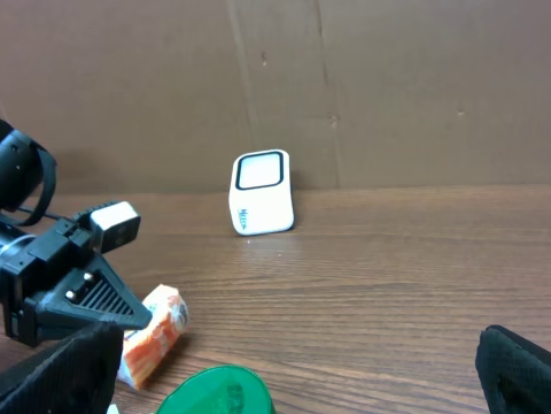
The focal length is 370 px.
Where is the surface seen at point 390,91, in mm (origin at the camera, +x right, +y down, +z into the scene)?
(173, -173, 544)

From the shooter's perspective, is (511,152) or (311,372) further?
(511,152)

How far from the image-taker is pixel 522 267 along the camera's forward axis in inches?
14.68

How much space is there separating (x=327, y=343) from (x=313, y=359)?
0.83 inches

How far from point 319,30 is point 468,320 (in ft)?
1.435

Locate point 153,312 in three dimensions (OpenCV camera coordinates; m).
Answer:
(-0.105, 0.090, 0.328)

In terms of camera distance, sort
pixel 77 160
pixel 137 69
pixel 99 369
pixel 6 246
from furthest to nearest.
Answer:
1. pixel 77 160
2. pixel 137 69
3. pixel 6 246
4. pixel 99 369

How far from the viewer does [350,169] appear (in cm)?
62.5

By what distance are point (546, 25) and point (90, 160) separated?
862 millimetres

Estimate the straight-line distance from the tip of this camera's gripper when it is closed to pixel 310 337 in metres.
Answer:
0.268

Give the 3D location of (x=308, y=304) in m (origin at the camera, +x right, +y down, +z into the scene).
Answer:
(0.035, 0.101, 0.389)

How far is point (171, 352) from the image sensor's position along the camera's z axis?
367 mm

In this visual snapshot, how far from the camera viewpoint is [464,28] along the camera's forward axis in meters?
0.474

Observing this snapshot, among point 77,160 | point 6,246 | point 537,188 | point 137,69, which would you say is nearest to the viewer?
point 6,246

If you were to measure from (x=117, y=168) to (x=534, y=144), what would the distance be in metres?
0.779

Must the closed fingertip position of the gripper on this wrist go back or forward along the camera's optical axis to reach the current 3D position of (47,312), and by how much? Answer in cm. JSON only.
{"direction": "forward", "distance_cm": 19.1}

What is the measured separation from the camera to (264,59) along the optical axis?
59.5 cm

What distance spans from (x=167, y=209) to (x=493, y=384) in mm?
670

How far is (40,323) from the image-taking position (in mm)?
301

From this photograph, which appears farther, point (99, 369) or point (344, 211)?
point (344, 211)

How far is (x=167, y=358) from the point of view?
360 mm

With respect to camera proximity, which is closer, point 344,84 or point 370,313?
point 370,313

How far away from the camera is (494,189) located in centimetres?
54.0

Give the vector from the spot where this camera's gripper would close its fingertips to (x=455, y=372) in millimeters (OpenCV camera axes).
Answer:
(135, 95, 188)

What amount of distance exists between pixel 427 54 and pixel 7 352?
62.5 cm

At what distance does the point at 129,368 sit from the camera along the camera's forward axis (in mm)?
311

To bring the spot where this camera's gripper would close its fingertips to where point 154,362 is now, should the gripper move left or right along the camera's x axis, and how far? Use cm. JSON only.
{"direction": "left", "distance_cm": 11.0}
